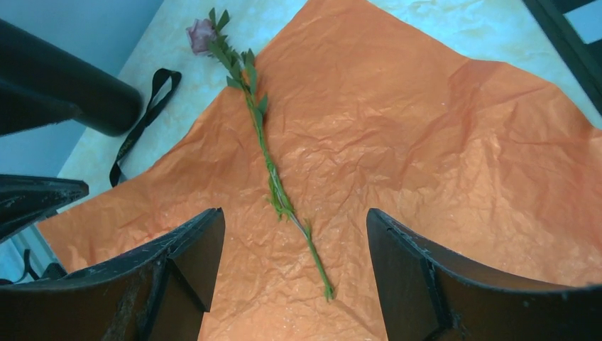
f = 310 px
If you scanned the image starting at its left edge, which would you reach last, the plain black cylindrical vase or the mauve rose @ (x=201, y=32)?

the mauve rose

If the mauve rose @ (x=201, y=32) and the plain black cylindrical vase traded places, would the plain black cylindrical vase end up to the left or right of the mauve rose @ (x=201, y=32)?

right

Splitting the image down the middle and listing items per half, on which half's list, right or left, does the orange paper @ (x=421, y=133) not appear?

left

